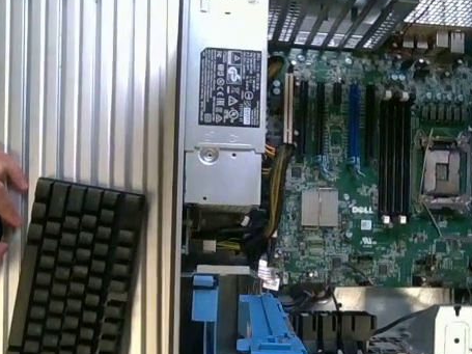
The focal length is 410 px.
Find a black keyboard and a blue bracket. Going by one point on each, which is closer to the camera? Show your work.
Black keyboard: at (84, 229), depth: about 45.6 cm
Blue bracket: at (204, 299), depth: about 34.4 cm
Depths: 34.4 < 45.6
Answer: blue bracket
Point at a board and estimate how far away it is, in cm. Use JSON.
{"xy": [429, 250], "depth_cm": 50.2}
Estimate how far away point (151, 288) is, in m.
0.493
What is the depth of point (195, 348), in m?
0.382
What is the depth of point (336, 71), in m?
0.495
